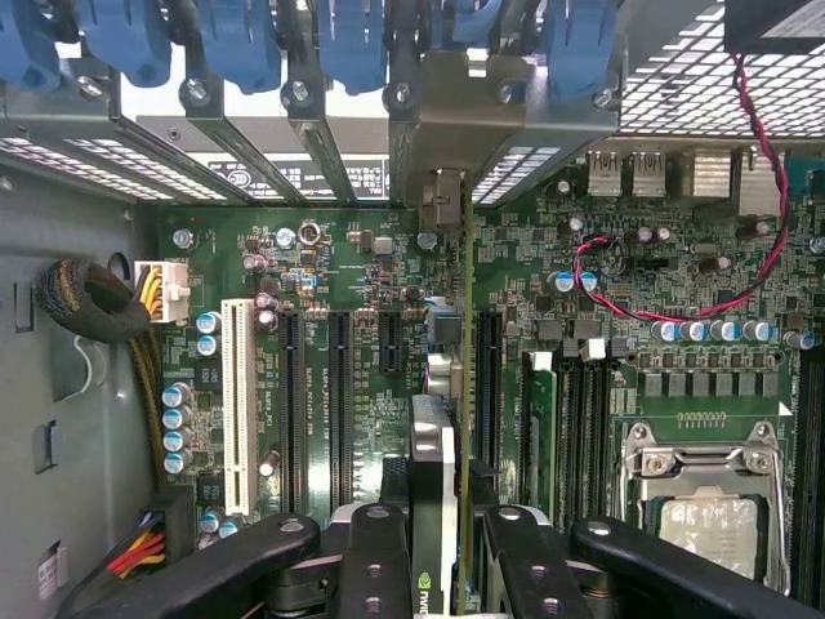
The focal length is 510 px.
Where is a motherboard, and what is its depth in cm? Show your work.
Location: (668, 426)
Edge pixels: (164, 336), (804, 387)
Size in the image = sqrt((804 - 164)**2 + (387 - 336)**2) = 642 px
Physical size ~ 27.6 cm
Depth = focal length * physical size / size in the image = 510 * 27.6 / 642 = 21.9 cm
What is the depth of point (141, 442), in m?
0.203
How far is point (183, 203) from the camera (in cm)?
20.1
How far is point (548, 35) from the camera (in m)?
0.094
